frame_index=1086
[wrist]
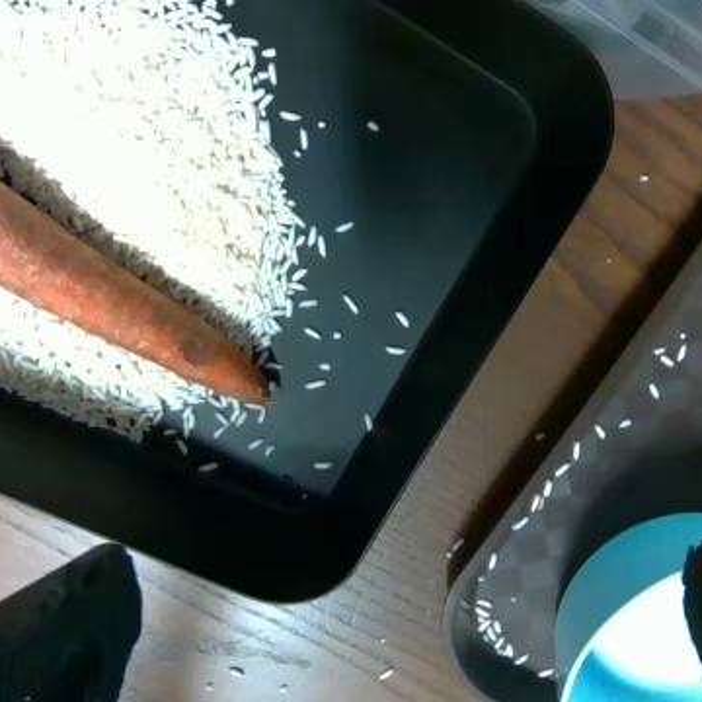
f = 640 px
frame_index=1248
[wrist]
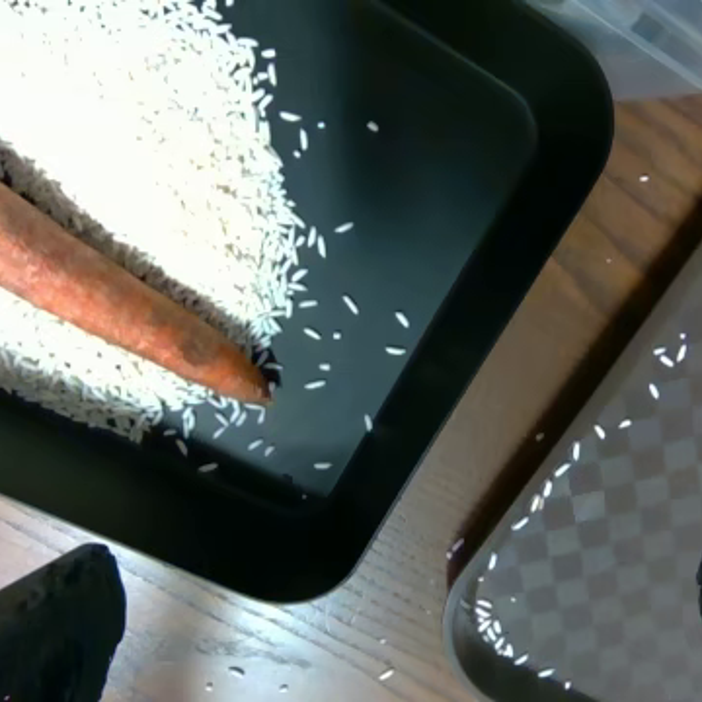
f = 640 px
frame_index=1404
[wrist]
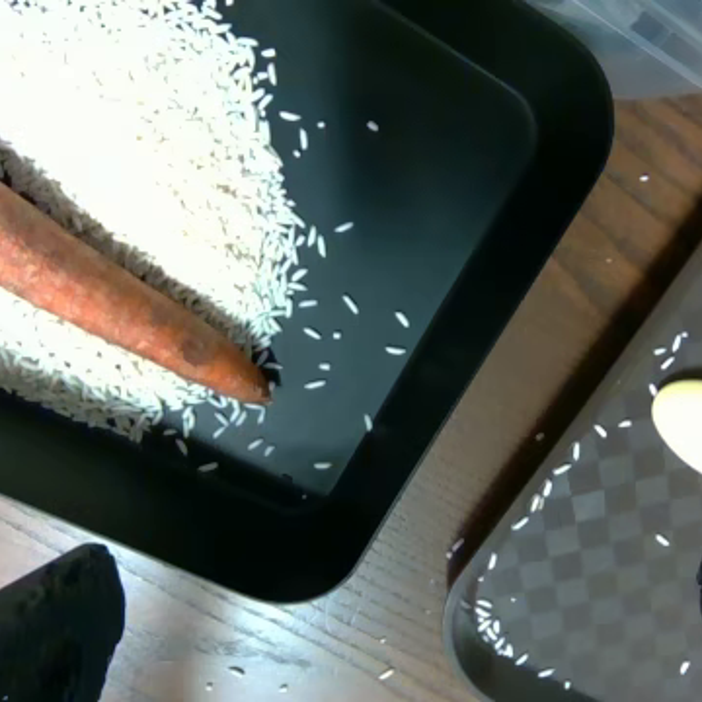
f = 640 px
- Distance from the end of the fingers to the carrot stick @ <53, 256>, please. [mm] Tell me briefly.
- Approximately 145 millimeters.
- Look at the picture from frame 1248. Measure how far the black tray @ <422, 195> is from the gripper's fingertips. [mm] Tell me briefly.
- Roughly 139 millimeters.
